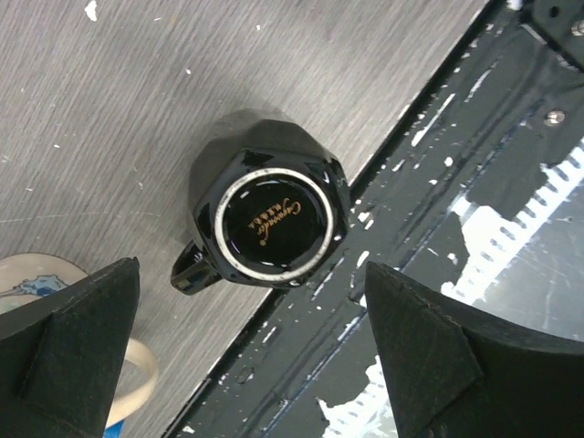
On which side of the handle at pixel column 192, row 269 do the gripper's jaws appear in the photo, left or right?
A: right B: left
A

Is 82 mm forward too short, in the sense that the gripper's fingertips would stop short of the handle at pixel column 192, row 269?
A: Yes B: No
B

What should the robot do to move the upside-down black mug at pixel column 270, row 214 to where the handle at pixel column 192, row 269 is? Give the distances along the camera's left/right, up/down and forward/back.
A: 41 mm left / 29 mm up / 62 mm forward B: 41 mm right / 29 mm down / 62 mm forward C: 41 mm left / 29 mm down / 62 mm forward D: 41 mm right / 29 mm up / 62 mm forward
C

